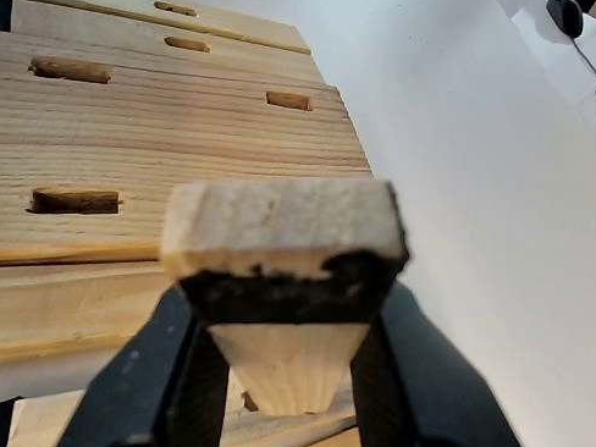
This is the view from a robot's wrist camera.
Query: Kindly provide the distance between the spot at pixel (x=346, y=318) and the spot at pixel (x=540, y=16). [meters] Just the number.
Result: 0.848
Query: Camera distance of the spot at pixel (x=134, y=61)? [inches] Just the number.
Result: 8.7
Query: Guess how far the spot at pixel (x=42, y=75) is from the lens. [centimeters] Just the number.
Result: 20.2
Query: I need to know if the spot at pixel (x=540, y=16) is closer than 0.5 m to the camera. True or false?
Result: False.
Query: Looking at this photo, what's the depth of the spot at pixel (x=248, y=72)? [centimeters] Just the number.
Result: 25.4
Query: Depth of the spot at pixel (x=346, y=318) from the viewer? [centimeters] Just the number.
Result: 6.0
